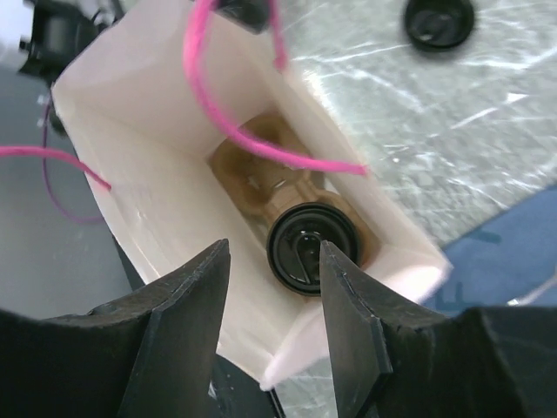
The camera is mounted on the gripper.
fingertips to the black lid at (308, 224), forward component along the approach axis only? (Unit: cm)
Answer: 10.7 cm
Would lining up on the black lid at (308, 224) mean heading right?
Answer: yes
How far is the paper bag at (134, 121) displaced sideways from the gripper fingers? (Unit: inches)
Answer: left: 4.4 in
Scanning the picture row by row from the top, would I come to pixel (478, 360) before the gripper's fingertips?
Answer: no
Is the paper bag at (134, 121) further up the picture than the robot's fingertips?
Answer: yes
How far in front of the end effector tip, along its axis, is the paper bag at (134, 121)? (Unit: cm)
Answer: 13.8 cm
